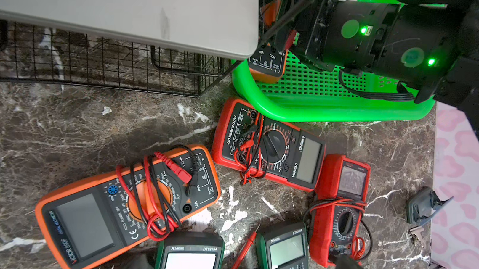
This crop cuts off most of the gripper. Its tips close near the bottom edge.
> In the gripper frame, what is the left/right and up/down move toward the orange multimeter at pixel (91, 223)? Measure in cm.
left 14.7 cm and down 5.8 cm
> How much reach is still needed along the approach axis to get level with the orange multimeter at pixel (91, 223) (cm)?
8.5 cm
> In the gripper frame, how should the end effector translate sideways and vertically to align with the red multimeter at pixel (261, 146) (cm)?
right 2.9 cm and down 2.7 cm
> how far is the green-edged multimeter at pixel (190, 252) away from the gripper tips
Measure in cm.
18.3 cm
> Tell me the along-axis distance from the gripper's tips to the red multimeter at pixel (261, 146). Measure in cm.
18.8 cm
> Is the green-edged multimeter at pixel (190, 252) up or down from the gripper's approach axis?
down
